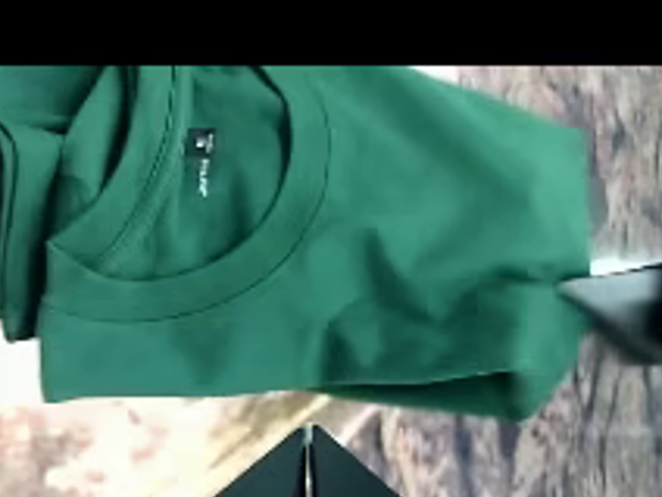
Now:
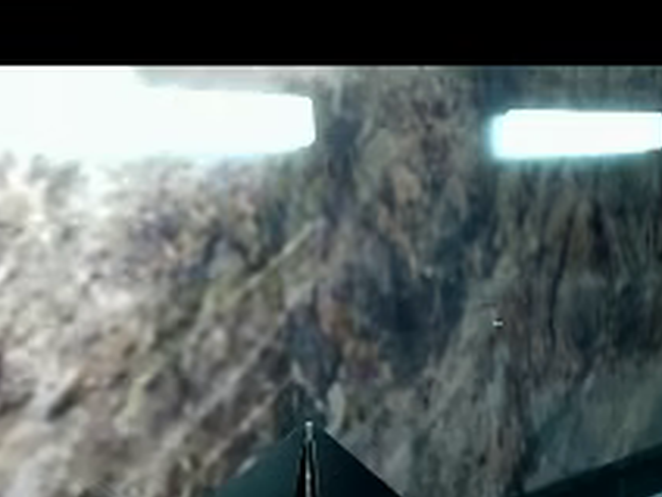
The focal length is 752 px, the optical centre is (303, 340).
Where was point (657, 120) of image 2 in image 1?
out of view
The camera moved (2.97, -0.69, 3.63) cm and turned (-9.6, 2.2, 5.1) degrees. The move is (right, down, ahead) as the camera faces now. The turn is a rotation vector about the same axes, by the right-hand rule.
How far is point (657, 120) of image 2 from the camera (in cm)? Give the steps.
Same point in image 1: out of view, so can't triangulate
Estimated depth ≈ 59.7 cm
